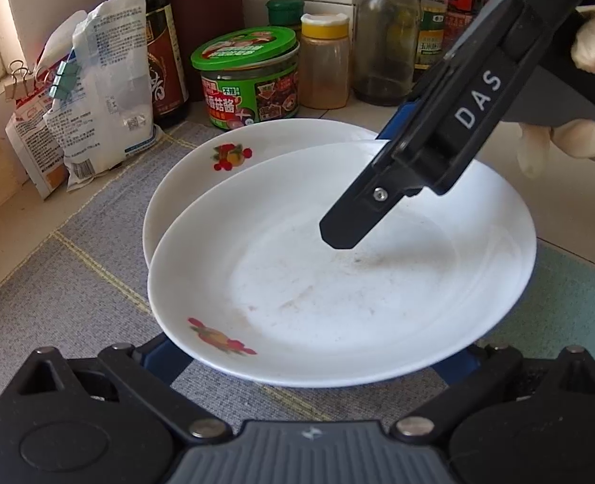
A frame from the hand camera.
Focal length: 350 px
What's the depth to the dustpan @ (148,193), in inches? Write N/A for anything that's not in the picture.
N/A
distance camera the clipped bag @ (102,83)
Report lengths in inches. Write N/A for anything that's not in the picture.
9.9 in
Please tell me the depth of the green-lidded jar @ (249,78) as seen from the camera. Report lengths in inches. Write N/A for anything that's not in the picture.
11.0 in
